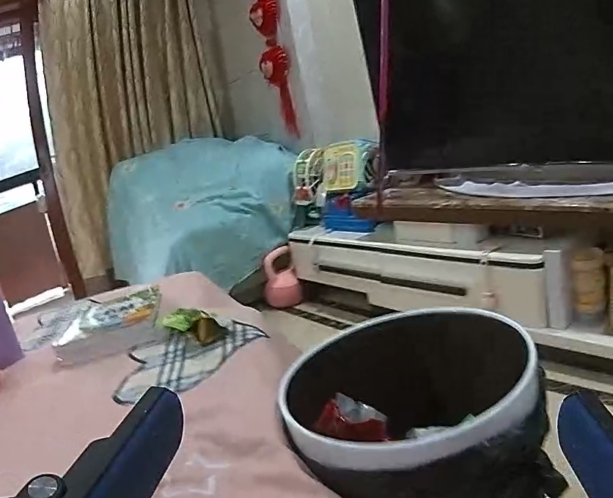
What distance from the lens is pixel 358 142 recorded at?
1.68 meters

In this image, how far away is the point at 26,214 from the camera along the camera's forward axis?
3.43 metres

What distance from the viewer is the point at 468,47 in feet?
3.88

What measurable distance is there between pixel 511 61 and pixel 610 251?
58.8cm

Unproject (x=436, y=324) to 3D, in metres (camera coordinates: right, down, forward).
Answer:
(0.122, 0.072, 0.411)

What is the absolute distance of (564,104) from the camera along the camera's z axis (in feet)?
3.31

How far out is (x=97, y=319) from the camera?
0.63 meters

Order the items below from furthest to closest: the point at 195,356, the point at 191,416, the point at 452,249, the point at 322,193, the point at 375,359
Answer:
the point at 322,193, the point at 452,249, the point at 195,356, the point at 375,359, the point at 191,416

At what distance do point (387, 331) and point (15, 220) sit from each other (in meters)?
3.98

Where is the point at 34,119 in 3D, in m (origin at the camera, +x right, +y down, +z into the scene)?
(-1.676, -0.780, 2.302)

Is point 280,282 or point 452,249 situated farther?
point 280,282

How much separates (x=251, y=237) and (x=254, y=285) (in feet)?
0.71

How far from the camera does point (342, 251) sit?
165.4cm

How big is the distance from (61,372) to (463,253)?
1.03m

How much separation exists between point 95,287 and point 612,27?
2.70 meters

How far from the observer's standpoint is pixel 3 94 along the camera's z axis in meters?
3.21

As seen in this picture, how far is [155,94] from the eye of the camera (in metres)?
2.57

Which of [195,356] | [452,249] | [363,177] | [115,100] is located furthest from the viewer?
[115,100]

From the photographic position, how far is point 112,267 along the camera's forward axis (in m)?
2.52

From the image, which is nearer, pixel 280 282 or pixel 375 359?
pixel 375 359

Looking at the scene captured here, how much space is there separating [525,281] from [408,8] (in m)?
0.93

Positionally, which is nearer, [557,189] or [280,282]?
[557,189]

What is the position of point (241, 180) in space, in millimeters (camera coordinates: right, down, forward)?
(-293, -303, 1996)
